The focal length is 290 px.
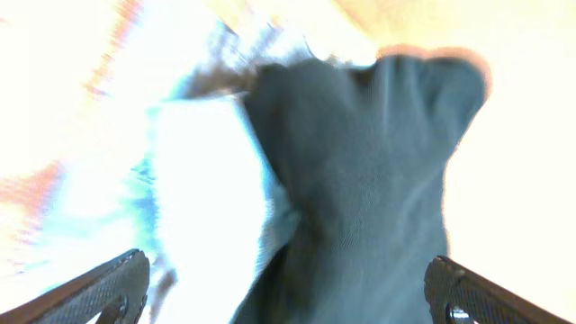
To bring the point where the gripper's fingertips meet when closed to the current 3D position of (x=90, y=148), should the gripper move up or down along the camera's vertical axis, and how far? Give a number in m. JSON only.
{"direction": "up", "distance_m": 0.045}

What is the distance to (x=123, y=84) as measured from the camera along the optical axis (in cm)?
25.4

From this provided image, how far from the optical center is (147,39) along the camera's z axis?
267mm

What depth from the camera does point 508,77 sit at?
0.365 metres

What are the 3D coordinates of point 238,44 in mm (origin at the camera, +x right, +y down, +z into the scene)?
(-54, -127, 313)

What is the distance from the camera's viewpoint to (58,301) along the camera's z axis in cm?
6.1

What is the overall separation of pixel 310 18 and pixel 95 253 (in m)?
0.342

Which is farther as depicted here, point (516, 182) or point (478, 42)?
point (516, 182)

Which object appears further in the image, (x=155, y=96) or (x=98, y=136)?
(x=155, y=96)

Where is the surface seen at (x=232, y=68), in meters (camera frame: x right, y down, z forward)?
(-0.059, -0.098, 0.306)

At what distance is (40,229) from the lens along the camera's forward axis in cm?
21.7

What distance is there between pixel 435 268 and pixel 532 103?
0.418 meters

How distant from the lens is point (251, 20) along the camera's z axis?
324 mm

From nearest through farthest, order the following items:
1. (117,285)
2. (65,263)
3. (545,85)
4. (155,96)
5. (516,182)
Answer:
(117,285) < (65,263) < (155,96) < (545,85) < (516,182)

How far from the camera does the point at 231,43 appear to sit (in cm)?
30.9

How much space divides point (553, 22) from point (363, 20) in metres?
0.199

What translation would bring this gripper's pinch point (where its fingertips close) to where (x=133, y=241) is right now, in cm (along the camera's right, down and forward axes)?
(-12.3, 2.9, 13.7)

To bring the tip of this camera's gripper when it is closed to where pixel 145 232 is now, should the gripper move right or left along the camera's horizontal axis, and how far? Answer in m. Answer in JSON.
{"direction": "left", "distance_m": 0.116}

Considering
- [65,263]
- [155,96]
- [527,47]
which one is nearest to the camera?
[65,263]

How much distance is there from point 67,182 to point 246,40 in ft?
0.709

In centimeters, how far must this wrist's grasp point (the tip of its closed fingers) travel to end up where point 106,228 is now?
19.7

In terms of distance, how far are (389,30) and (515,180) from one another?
386 mm

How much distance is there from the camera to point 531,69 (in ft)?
1.123

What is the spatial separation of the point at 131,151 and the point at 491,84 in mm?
433

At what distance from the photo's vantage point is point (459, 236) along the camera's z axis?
19.87 inches

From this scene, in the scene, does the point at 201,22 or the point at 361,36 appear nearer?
the point at 201,22

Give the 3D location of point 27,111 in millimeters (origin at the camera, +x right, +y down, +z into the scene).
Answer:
(-201, -40, 222)
